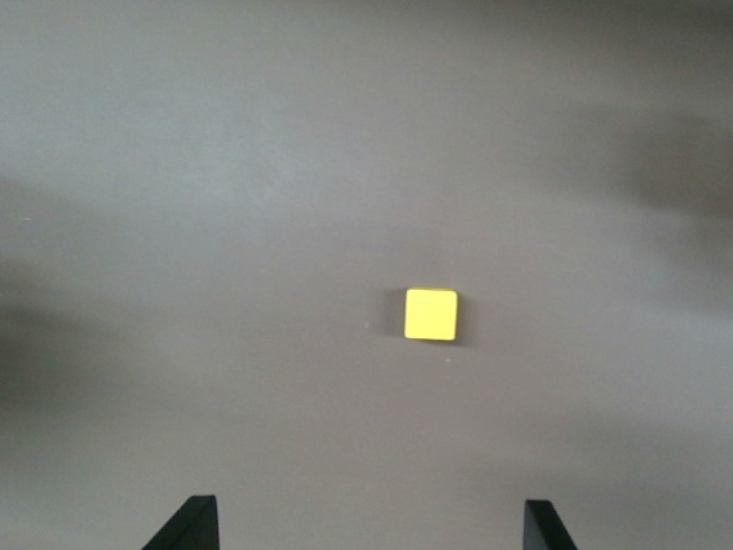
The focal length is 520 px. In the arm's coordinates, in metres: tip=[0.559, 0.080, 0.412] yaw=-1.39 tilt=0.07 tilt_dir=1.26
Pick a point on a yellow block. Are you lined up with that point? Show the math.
Yellow block: pixel (431, 308)
Going straight down, the gripper lands at: (422, 346)
Gap right in the image ≈ 0.012 m
Gap up in the image ≈ 0.045 m
Image right, in the arm's axes = (cos(yaw), sin(yaw)) = (cos(-1.39), sin(-1.39)) = (0.180, -0.984)
Image up, in the arm's axes = (-sin(yaw), cos(yaw)) = (0.984, 0.180)
Move = gap right · image right + gap up · image up = 0.012 · (0.180, -0.984) + 0.045 · (0.984, 0.180) = (0.046, -0.004) m
Target = tip + move = (0.559, 0.080) + (0.046, -0.004) = (0.605, 0.076) m
Length of the move = √(0.046² + (-0.004)²) = 0.046 m
Lined up (within 0.02 m)? 0.046 ≥ 0.02, so no
